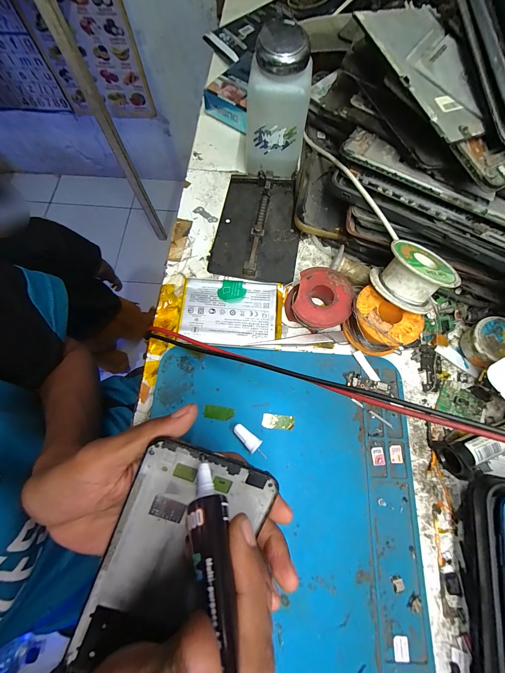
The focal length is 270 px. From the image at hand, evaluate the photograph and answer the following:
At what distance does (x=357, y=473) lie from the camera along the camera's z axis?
7.99 inches

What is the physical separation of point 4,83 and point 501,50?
182.0cm

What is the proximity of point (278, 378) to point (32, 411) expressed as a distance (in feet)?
0.84

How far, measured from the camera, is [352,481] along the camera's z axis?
0.661 ft

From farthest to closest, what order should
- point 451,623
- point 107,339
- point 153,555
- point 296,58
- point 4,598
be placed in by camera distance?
1. point 107,339
2. point 4,598
3. point 296,58
4. point 451,623
5. point 153,555

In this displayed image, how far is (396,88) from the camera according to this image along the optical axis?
217 mm

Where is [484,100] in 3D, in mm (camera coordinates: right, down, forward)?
(158, -161, 186)

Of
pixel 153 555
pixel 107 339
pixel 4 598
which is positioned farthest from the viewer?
pixel 107 339

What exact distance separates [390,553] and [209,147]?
1.329ft

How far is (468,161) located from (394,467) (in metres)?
0.22

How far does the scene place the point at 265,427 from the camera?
21.1 cm

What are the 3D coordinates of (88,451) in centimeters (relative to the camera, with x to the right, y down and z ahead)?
(-8.3, 5.8, 13.8)

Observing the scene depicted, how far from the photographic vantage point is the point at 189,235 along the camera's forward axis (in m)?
0.26

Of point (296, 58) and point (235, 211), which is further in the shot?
point (235, 211)

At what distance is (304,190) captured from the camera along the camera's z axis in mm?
245

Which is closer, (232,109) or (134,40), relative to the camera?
(232,109)

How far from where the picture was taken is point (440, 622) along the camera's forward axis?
7.01 inches

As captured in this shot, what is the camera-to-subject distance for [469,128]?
18.1 centimetres

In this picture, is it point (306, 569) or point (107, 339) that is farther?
point (107, 339)

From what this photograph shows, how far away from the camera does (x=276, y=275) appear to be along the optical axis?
248 millimetres

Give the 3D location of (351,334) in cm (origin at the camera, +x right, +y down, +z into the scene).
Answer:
(8.3, -0.2, 22.8)

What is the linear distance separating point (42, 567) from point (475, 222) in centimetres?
51.7

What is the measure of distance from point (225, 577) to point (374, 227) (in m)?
0.24
